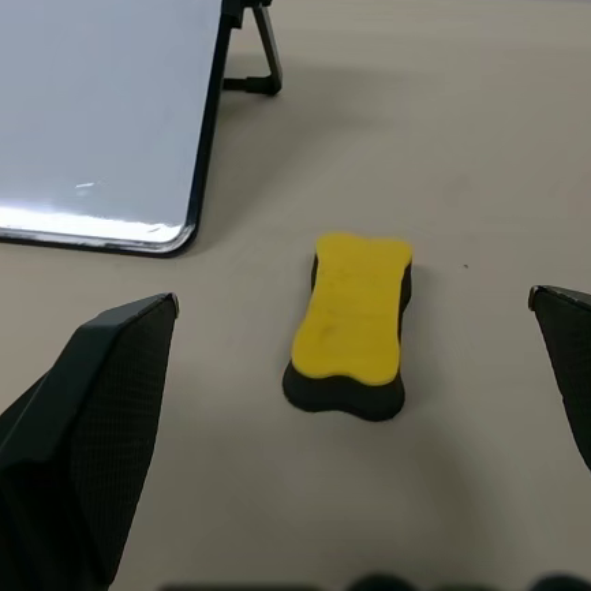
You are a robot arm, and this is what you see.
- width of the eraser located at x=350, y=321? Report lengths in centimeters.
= 3.0
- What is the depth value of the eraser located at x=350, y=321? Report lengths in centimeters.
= 16.6
